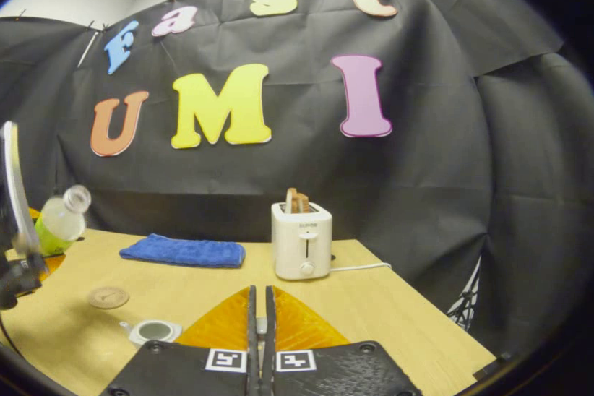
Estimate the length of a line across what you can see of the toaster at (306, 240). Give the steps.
True size ≈ 12.9 cm
Opposite edges: (272, 240), (331, 240)
Size in pixels = 331 - 272 = 59 px
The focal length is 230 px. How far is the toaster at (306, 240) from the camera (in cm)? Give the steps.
Distance from the camera = focal length * true size / size in pixels = 230 * 12.9 / 59 = 50.3 cm
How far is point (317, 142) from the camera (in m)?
0.659
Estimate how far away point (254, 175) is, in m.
0.710
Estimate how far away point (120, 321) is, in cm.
26.9
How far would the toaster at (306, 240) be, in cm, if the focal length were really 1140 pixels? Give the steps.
Distance from the camera = focal length * true size / size in pixels = 1140 * 12.9 / 59 = 249.3 cm
